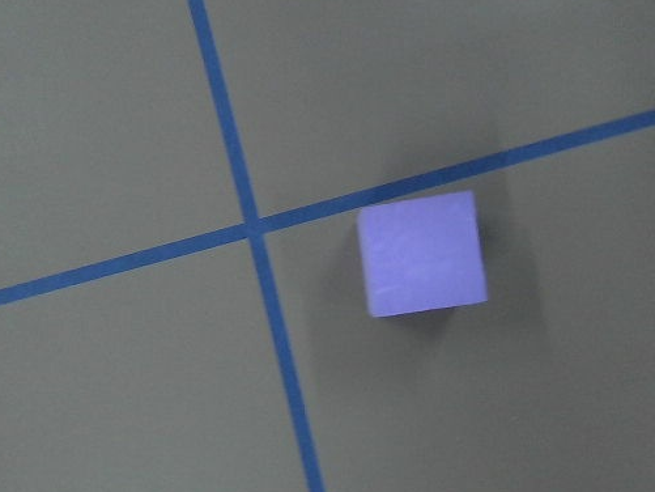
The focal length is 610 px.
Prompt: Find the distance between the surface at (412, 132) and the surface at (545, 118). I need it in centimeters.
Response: About 8.6 cm

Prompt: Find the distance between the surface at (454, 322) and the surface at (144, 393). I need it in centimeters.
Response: About 20.5 cm

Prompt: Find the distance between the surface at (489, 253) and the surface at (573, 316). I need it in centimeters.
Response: About 6.7 cm

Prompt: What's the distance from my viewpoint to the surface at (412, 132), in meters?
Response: About 0.394 m

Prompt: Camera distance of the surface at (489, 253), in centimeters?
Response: About 39.1 cm

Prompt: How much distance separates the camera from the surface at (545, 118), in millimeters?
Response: About 394 mm

